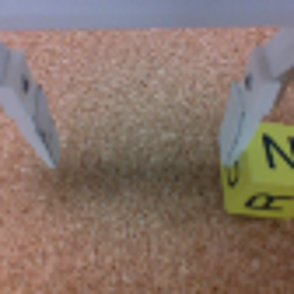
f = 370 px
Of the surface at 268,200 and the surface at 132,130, the surface at 132,130 is lower.
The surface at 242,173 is 0.031 metres above the work surface.
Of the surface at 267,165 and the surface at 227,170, the surface at 227,170 is lower.
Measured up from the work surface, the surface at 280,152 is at 0.038 metres.
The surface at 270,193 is 0.028 metres above the work surface.
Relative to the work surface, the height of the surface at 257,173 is 0.039 metres.
